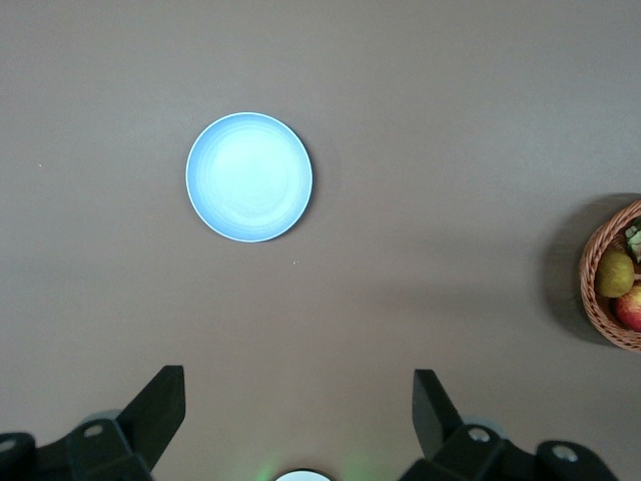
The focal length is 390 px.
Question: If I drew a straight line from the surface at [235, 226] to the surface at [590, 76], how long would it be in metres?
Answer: Approximately 0.586 m

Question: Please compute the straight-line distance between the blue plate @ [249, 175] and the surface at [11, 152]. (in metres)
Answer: Approximately 0.402 m

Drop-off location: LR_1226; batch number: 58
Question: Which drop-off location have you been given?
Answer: The drop-off location is LR_1226.

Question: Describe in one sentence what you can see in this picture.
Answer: A round plate and a wicker basket holding fruit sit on a plain grey surface, with two dark gripper fingers and part of a pale round object at the bottom edge.

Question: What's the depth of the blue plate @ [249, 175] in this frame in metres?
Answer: Approximately 0.618 m

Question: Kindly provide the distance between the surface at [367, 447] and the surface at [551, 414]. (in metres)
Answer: Approximately 0.322 m

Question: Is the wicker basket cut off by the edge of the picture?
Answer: Yes, it is.

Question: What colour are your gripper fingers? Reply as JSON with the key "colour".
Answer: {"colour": "black"}

